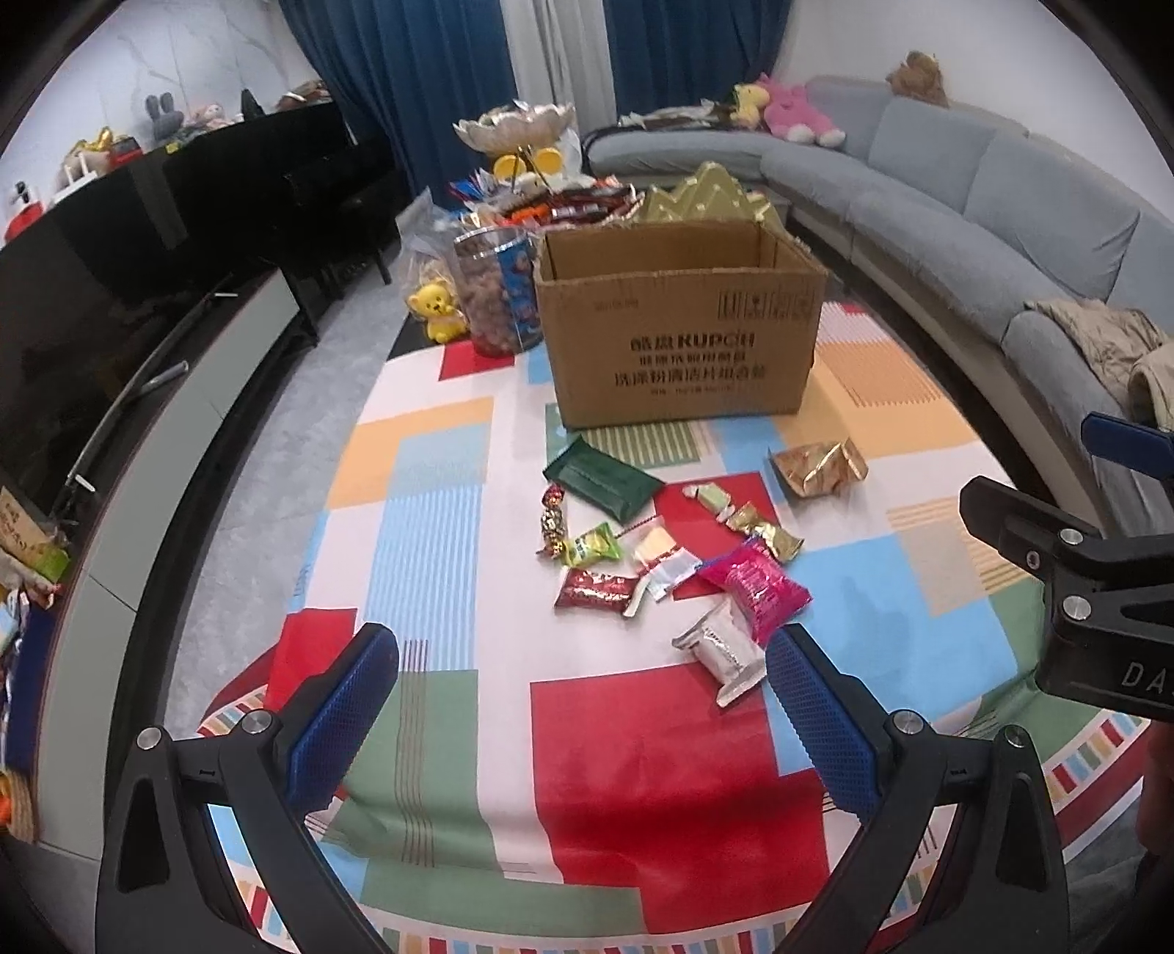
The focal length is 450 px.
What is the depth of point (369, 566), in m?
0.362
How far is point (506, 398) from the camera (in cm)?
47.5
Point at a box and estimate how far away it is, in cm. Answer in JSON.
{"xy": [670, 319], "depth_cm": 32.2}
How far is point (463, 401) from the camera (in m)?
0.484
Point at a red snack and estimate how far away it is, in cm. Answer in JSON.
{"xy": [593, 591], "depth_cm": 30.5}
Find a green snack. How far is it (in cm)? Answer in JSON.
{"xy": [593, 475], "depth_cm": 37.8}
